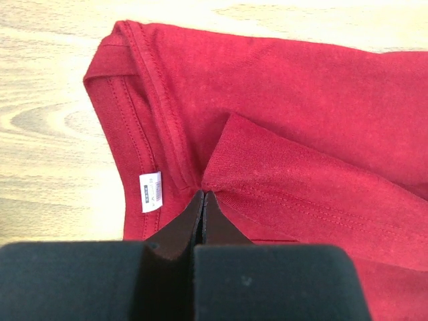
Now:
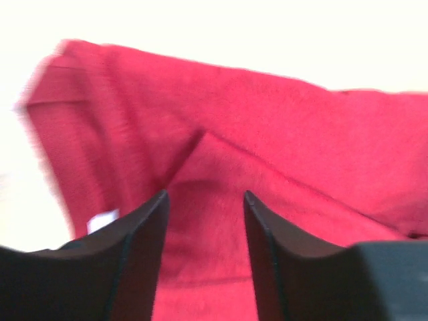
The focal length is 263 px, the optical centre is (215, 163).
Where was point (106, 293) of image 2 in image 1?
on the gripper
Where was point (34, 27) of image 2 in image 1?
out of view
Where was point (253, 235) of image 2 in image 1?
on the gripper
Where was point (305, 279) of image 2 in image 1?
on the gripper
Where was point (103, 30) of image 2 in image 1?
out of view
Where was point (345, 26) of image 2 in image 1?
out of view
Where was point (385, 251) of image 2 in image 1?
on the gripper
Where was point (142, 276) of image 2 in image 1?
on the gripper
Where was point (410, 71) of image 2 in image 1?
out of view
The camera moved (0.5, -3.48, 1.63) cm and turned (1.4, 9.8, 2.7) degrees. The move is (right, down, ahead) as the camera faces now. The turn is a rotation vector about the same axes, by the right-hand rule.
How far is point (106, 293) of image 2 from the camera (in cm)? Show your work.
Match in image 1: it moves with the camera, so can't triangulate
Depth ≈ 6.7 cm
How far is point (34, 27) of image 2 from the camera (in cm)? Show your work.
Match in image 1: out of view, so can't triangulate
Depth ≈ 13.9 cm
